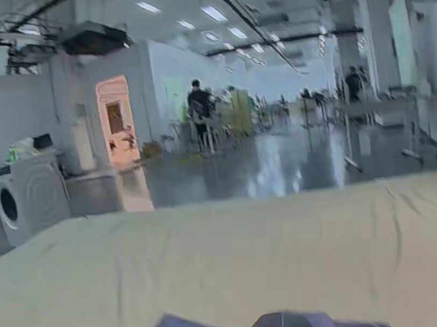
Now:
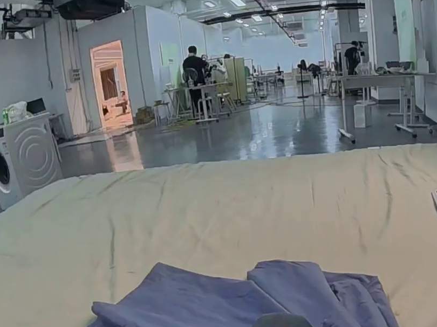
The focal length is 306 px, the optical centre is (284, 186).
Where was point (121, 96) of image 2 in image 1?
[127, 130]
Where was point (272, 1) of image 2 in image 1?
[272, 31]
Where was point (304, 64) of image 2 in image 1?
[306, 93]
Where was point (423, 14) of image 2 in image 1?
[421, 36]
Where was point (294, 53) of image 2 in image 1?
[297, 81]
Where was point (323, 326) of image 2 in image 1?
out of view
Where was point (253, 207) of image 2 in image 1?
[260, 251]
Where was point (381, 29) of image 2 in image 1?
[381, 53]
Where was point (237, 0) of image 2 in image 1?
[237, 32]
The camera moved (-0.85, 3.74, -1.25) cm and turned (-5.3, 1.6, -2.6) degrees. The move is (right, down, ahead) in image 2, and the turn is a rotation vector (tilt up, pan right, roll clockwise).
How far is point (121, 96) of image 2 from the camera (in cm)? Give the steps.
Same point in image 1: (127, 130)
Lens distortion: too large to triangulate
Depth by eye ≈ 697.2 cm
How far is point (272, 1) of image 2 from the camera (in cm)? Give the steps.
Same point in image 1: (272, 31)
Lens distortion: too large to triangulate
Depth by eye ≈ 712.6 cm
